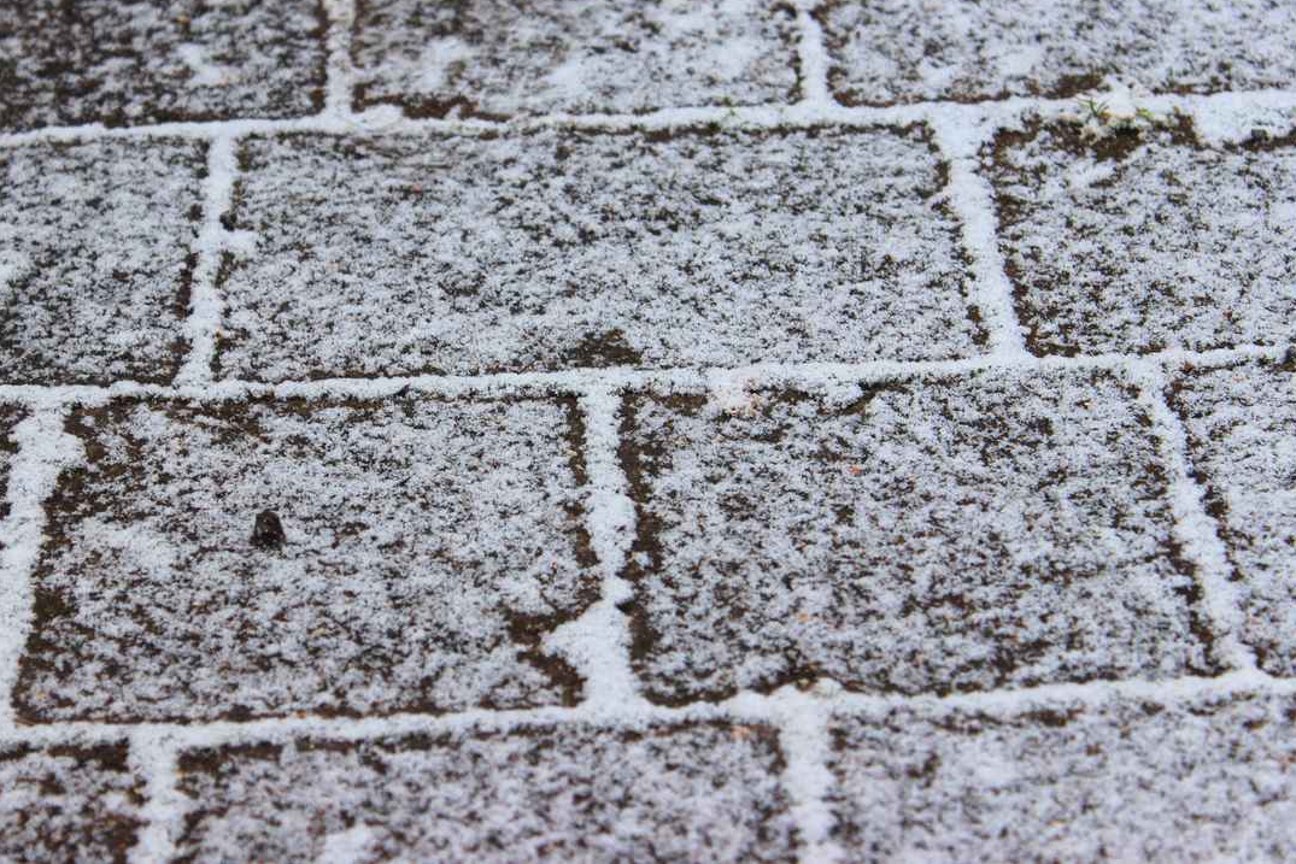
[request] Can u tell how long the rectangular paving block near (593, 256) is
[reply] 23.5 centimeters
[request] Find the distance between the rectangular paving block near (593, 256) and the camera.
[reply] 70.2 centimeters
